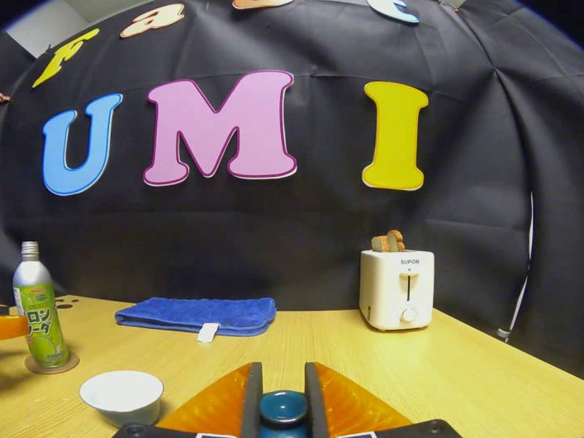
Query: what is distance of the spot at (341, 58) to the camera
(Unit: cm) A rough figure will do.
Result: 56cm.
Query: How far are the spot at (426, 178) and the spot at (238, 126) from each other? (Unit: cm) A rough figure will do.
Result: 47cm.
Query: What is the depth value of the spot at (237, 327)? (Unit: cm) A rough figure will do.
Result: 46cm.
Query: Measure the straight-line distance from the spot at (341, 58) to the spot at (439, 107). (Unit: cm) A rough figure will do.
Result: 29cm.
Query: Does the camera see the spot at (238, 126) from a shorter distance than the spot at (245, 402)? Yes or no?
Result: No.
